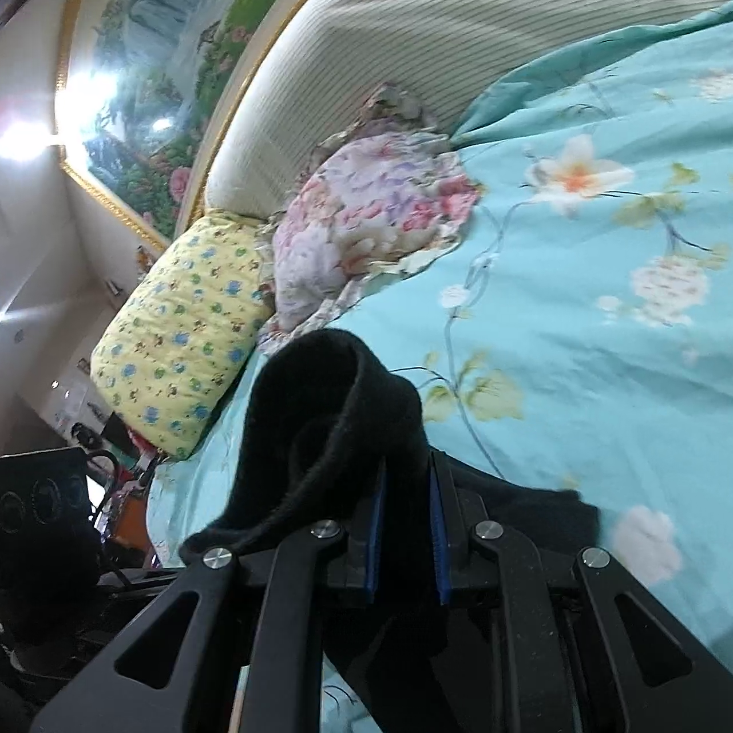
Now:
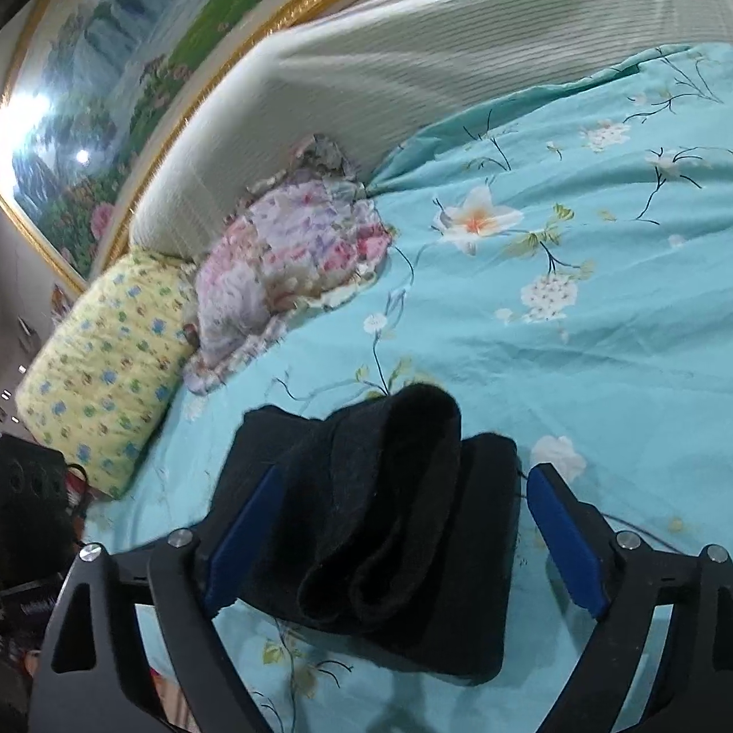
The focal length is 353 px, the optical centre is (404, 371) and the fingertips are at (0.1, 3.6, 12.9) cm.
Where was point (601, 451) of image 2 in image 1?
[709, 550]
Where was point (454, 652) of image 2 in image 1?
out of view
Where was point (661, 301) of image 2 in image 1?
out of view
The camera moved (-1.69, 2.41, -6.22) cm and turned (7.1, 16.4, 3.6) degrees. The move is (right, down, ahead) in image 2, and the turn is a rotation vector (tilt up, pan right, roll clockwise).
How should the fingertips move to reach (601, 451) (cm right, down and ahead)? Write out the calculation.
In image 1: (709, 550)
Lens distortion: too large to triangulate
Depth by eye ≈ 15.2 cm
Right of the camera ≈ 9.8 cm
Down from the camera ≈ 3.9 cm
Offset = (right, down, depth) - fingertips = (9.8, 3.9, 15.2) - (0.1, 3.6, 12.9) = (9.7, 0.3, 2.3) cm
If I closed now, would that point be between the fingertips? no
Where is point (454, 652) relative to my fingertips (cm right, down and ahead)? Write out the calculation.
In image 1: out of view, so can't triangulate
Depth by eye ≈ 11.6 cm
Right of the camera ≈ 2.2 cm
Down from the camera ≈ 12.2 cm
Offset = (right, down, depth) - fingertips = (2.2, 12.2, 11.6) - (0.1, 3.6, 12.9) = (2.1, 8.6, -1.3) cm
If I closed now, would that point be between the fingertips? no
